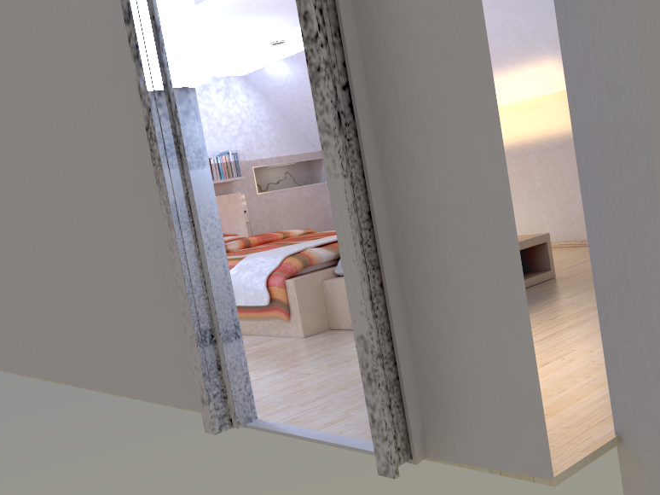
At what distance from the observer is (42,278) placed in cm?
439

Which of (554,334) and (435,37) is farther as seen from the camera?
(554,334)

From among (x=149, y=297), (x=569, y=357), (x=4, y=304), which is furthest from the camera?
(x=4, y=304)

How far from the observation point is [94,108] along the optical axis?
138 inches

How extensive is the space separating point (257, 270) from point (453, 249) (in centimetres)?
282

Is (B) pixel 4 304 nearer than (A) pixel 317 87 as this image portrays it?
No

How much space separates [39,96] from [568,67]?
2.85m

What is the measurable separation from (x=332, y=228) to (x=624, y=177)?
266 inches

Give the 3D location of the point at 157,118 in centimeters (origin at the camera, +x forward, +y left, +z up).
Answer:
(279, 64, 48)

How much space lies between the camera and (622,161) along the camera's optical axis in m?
2.04

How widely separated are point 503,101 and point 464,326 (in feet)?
16.4

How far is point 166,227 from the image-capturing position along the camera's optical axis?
9.35 ft

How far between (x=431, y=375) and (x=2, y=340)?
395cm

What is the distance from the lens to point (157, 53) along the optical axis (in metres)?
2.80

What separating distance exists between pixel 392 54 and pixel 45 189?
8.71 feet

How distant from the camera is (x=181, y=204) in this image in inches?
111

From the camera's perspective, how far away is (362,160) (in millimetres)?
2189

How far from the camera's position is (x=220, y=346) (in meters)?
2.88

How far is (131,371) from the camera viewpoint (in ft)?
12.2

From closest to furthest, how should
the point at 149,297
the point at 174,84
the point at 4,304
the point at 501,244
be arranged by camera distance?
the point at 501,244, the point at 174,84, the point at 149,297, the point at 4,304

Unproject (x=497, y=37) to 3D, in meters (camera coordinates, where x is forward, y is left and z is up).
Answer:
(6.15, -1.34, 1.68)

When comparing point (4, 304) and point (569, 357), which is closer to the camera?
point (569, 357)

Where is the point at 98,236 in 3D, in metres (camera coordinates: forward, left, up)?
(3.72, 1.15, 0.05)
